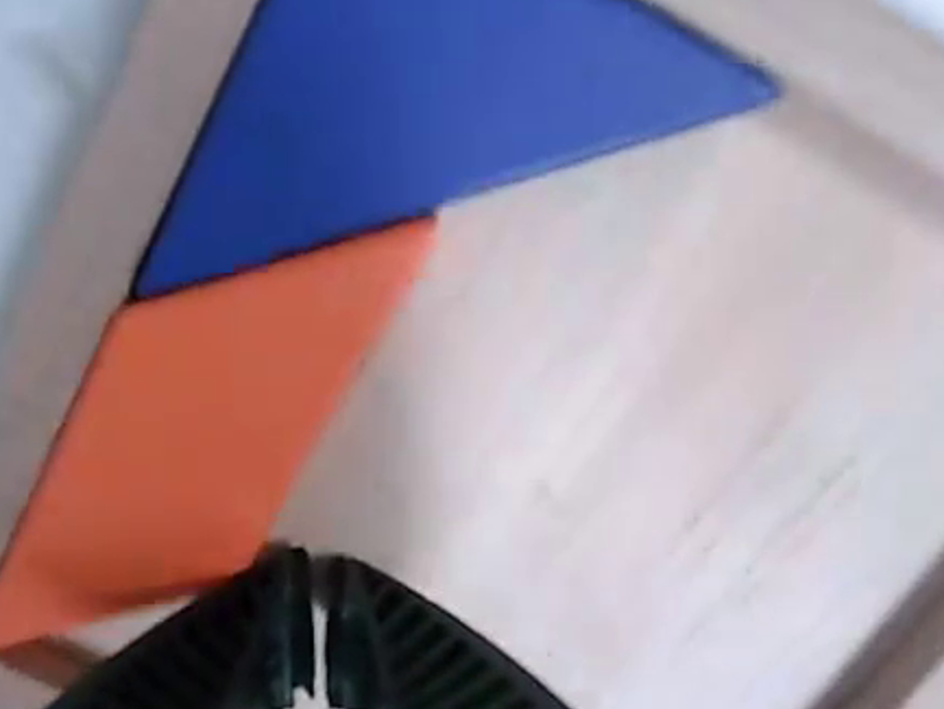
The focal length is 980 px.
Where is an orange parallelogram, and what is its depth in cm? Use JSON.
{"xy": [195, 437], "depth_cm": 11.2}
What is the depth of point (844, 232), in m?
0.105
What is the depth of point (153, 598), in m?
0.121
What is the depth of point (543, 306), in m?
0.108
